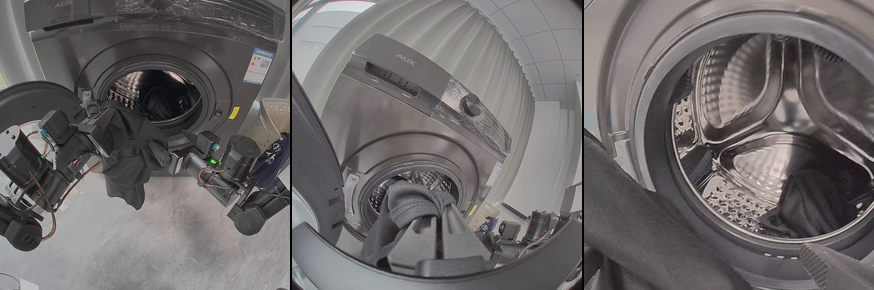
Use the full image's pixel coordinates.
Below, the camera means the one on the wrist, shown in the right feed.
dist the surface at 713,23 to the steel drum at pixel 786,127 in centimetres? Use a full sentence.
The 3D distance between the surface at 713,23 and the steel drum at pixel 786,127 comes to 33.9 cm.

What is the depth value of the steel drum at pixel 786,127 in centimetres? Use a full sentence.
The range from the camera to the steel drum at pixel 786,127 is 46.2 cm.

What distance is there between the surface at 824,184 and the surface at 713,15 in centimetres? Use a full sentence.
The real-world distance between the surface at 824,184 and the surface at 713,15 is approximately 35.6 cm.

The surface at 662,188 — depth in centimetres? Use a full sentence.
As far as I can tell, the surface at 662,188 is 28.9 cm from the camera.

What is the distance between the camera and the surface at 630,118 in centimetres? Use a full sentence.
The surface at 630,118 has a depth from the camera of 24.8 cm.

